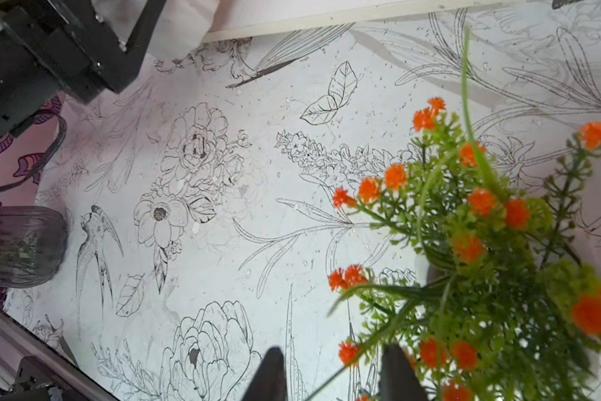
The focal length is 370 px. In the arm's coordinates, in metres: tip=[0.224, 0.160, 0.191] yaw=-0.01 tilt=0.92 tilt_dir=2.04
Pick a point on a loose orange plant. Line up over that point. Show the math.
Loose orange plant: at (494, 290)
Where the gripper would land: (479, 321)
Offset right in the picture ≈ 0.032 m
Offset up in the picture ≈ 0.018 m
Picture right, in the arm's axes = (cos(yaw), sin(yaw)) = (cos(-0.01), sin(-0.01)) = (1.000, -0.010)
Picture up, in the arm's axes = (-sin(yaw), cos(yaw)) = (0.010, 1.000)
Move = offset right · picture right + offset up · picture up = 0.032 · (1.000, -0.010) + 0.018 · (0.010, 1.000) = (0.032, 0.018) m
Goal = tip + move = (0.224, 0.160) + (0.032, 0.018) = (0.256, 0.178) m
Length of the move = √(0.032² + 0.018²) = 0.037 m
Already lined up (within 0.02 m)? 0.037 ≥ 0.02, so no
